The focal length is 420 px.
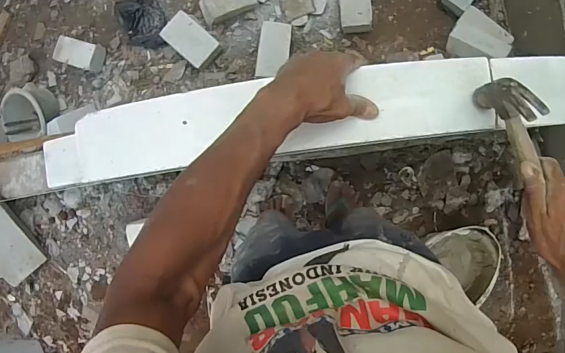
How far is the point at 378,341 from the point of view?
0.322 metres

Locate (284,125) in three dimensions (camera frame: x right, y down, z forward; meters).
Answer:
(0.001, -0.049, 0.407)

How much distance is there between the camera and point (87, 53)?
1.341 m

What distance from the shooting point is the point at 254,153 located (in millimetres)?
377

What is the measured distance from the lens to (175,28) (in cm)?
132.4

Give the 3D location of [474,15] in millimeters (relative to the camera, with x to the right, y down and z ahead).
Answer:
(641, -568, 1251)

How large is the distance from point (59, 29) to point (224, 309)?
153.1cm

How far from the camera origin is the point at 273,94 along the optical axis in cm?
42.5

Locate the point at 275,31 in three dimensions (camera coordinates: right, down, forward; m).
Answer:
(-0.032, -0.487, 1.346)

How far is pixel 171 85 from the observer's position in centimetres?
148.1

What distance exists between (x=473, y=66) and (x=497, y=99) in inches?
3.59

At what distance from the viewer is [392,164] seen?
1.345m

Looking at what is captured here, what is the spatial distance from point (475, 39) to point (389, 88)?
2.964 feet

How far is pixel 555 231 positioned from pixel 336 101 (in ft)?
0.930

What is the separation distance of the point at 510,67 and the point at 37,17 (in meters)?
1.781

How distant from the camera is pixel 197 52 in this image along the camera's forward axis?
135.7cm

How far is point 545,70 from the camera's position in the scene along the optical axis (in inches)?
19.02

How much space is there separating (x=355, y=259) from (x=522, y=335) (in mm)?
1245
